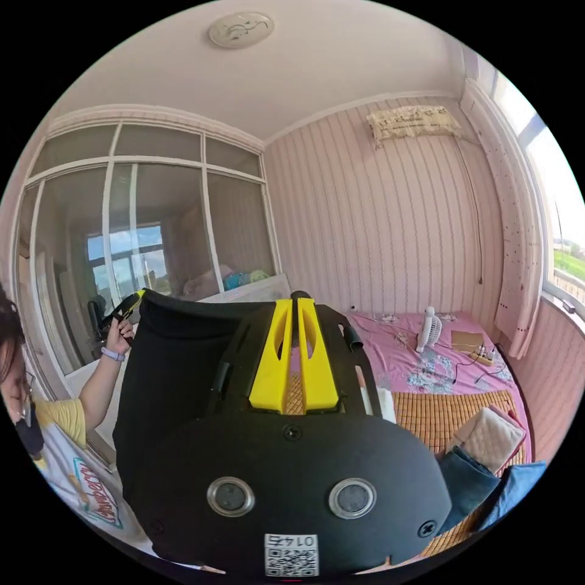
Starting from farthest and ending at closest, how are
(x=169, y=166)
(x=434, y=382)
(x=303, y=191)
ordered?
(x=303, y=191), (x=169, y=166), (x=434, y=382)

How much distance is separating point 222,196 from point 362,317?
206.4 centimetres

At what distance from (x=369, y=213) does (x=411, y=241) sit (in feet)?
1.695

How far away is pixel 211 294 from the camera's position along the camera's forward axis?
1.596 m

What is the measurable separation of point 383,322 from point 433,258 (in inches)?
32.77

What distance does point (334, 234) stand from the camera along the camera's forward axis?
180.6 cm

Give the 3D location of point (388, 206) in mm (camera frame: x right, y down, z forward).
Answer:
(958, -926, 1428)

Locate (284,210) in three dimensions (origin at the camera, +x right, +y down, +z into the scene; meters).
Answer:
(-0.120, -1.121, 2.029)

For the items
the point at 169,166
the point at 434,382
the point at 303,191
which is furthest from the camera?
the point at 303,191

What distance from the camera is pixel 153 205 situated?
112.2 cm

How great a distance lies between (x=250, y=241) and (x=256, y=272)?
39.9 centimetres

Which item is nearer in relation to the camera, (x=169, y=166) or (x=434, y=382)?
(x=434, y=382)

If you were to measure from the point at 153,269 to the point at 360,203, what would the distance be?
2.111 m

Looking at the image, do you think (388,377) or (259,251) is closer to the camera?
(388,377)

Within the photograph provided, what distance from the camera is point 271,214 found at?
2.121 m

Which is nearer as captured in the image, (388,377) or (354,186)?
(388,377)

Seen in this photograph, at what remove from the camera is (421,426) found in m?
0.491

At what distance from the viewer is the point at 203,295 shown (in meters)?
1.557

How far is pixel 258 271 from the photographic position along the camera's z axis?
6.993 ft

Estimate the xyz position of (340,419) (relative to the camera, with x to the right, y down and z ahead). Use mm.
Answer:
(16, 40, 47)

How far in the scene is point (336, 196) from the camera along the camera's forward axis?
166.8 centimetres

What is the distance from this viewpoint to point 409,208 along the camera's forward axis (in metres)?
1.325

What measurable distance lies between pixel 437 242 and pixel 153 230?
2.670m
